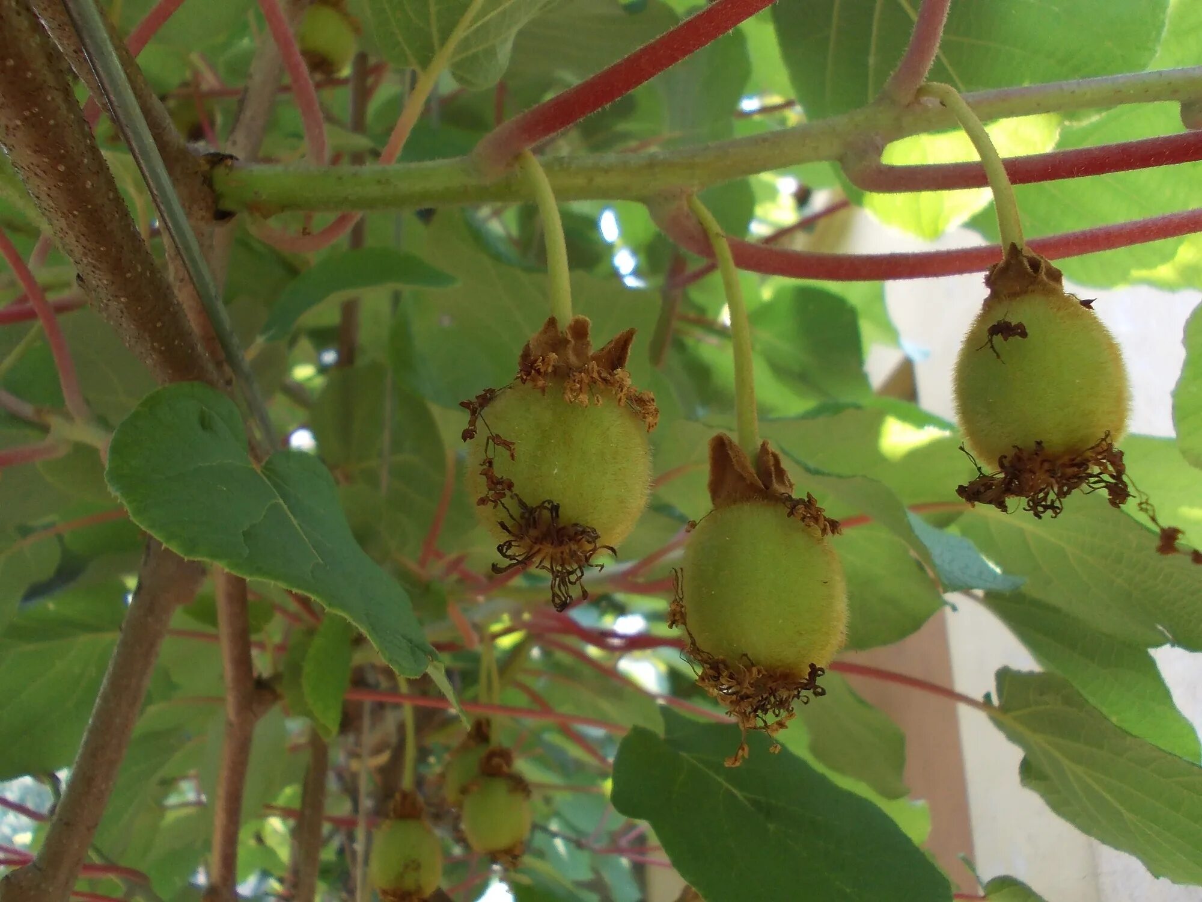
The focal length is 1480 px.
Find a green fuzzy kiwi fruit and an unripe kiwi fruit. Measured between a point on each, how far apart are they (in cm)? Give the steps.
Green fuzzy kiwi fruit: at (566, 457), depth ≈ 22.1 cm
Unripe kiwi fruit: at (1038, 376), depth ≈ 22.8 cm
Difference across the image ≈ 7.4 cm
Depth difference = 22.8 - 22.1 = 0.7 cm
Straight-line distance = √(difference across the image² + depth difference²) = √(7.4² + 0.7²) = 7.4 cm
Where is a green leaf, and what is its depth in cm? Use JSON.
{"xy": [255, 512], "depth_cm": 22.0}
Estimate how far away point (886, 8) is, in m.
0.322
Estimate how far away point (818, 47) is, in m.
0.328
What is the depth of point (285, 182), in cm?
24.4
